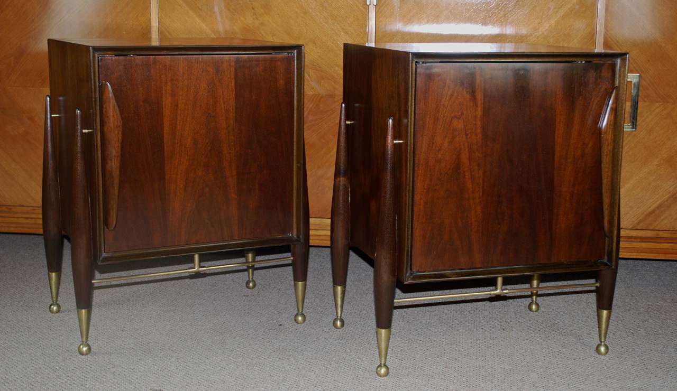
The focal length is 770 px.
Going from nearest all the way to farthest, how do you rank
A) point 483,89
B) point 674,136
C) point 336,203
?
1. point 483,89
2. point 336,203
3. point 674,136

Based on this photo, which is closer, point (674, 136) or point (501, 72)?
point (501, 72)

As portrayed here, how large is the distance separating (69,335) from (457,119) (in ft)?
3.36

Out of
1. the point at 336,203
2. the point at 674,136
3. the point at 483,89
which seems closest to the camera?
the point at 483,89

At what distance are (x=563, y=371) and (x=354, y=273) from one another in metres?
0.80

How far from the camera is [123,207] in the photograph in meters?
1.59

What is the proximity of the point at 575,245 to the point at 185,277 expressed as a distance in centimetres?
107

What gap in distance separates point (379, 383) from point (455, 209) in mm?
388

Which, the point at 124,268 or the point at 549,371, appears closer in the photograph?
the point at 549,371

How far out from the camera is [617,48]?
6.98ft

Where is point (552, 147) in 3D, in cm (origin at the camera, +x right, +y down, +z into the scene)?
(43, -10, 154)

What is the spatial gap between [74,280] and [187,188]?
0.30 metres

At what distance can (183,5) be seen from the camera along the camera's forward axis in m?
2.22

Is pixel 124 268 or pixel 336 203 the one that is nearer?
pixel 336 203

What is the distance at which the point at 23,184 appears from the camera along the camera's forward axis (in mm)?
2430

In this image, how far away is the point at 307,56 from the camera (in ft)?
7.35

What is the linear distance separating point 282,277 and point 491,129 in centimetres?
93

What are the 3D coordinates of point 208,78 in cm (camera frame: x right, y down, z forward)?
(-27, -24, 161)

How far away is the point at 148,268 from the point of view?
231 cm

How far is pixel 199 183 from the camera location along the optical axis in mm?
1649

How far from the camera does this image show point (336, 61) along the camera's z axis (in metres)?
2.23

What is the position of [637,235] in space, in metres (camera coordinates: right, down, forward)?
(0.88, 0.12, 2.27)

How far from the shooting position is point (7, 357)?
65.4 inches
